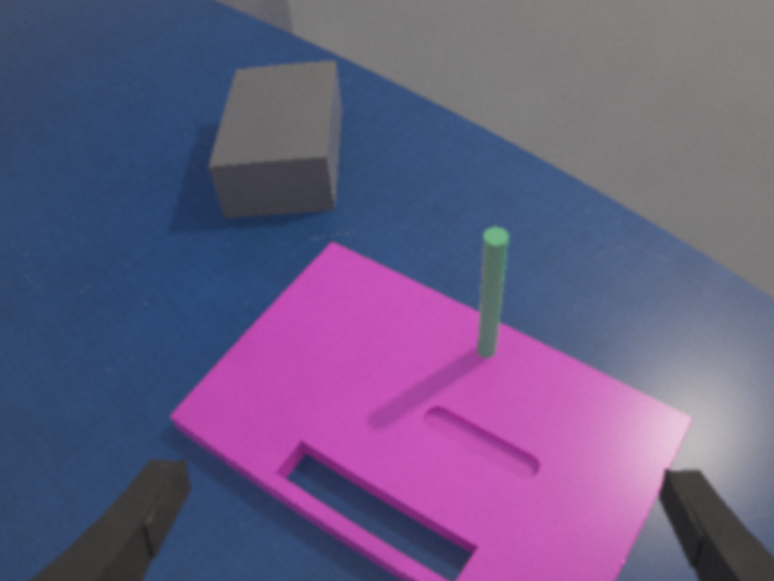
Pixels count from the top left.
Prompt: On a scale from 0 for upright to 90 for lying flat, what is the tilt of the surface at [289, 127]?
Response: 90°

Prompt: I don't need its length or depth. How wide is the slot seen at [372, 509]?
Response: 1.6 centimeters

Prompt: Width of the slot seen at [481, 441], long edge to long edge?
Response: 1.0 centimeters

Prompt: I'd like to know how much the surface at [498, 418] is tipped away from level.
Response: 1°

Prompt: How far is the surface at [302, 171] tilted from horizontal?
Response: 89°

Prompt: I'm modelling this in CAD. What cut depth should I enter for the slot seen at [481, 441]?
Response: 0.4 centimeters

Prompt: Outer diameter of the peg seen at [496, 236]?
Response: 0.8 centimeters

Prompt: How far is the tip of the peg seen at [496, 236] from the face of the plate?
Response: 6.4 centimeters

